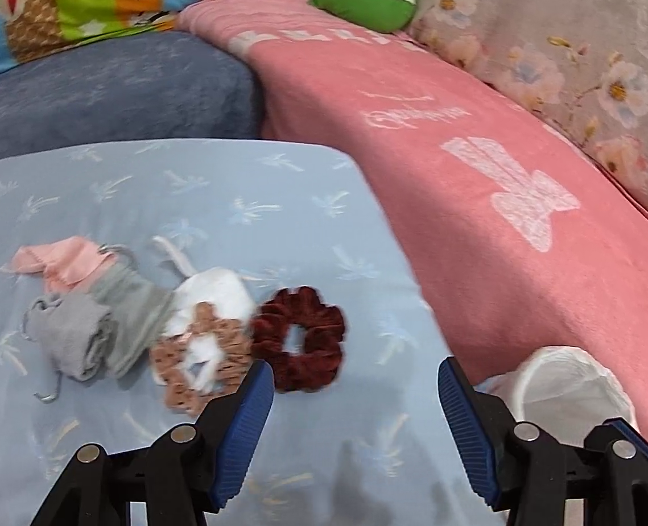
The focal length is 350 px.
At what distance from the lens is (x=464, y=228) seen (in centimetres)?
40.3

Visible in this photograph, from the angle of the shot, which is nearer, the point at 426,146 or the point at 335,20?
the point at 426,146

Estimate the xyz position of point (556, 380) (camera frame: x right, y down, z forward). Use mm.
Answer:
(281, 143, 340)

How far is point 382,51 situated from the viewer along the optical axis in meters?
0.736

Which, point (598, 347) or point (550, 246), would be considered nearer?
point (598, 347)

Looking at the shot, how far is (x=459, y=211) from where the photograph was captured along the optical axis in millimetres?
404

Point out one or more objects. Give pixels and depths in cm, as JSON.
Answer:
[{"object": "dark red scrunchie", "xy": [300, 339], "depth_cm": 27.5}, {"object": "white tissue wad", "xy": [218, 293], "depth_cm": 25.4}, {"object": "grey face mask", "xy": [93, 330], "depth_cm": 19.1}, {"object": "light blue palm-print cushion", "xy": [213, 186], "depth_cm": 36.2}, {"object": "brown dotted scrunchie", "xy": [173, 367], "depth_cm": 21.0}, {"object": "pink mask", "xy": [62, 260], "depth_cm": 24.8}]

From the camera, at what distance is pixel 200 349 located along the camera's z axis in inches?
9.05

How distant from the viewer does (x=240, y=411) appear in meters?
0.090

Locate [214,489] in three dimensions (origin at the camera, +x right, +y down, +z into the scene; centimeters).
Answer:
(-2.6, 5.0, 6.4)

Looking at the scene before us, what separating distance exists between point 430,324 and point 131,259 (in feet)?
0.931

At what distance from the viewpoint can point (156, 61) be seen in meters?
0.584

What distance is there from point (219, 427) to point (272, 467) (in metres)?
0.156

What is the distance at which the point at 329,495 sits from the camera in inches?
7.89

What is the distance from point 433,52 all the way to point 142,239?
3.624ft

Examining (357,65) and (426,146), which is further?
(357,65)

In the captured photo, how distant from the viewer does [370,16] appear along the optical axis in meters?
0.913

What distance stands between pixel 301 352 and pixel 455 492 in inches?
6.59
